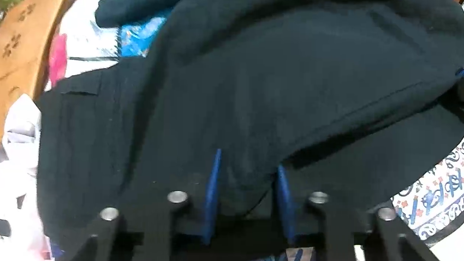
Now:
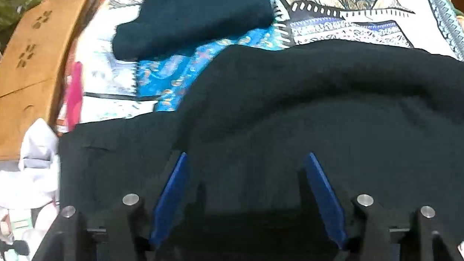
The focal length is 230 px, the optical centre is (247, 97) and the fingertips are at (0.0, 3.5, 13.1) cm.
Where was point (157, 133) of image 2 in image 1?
[136, 74]
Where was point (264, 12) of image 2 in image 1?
out of view
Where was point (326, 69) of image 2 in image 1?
out of view
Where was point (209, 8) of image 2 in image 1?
out of view
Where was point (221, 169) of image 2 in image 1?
[198, 89]
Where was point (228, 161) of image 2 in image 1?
[205, 80]
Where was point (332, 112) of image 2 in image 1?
[300, 17]
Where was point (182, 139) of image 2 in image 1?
[159, 66]
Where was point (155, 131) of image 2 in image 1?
[134, 73]
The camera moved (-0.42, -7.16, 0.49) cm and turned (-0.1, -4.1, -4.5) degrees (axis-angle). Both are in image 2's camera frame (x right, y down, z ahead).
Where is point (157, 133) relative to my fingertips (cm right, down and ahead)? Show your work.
Same point in image 1: (136, 74)
Lens distortion: too large to triangulate
Depth ~ 20.6 cm
Right of the camera ~ -8.7 cm
Down from the camera ~ 3.5 cm
Offset = (right, down, depth) - fingertips = (-8.7, 3.5, 20.6) - (0.0, 3.5, 13.1) = (-8.7, 0.0, 7.5) cm
Between the fingers? no
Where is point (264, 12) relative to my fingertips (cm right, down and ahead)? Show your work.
Same point in image 1: out of view, so can't triangulate
Depth ~ 28.4 cm
Right of the camera ~ 2.1 cm
Down from the camera ~ -11.2 cm
Offset = (right, down, depth) - fingertips = (2.1, -11.2, 28.4) - (0.0, 3.5, 13.1) = (2.1, -14.7, 15.3) cm
Between the fingers? no
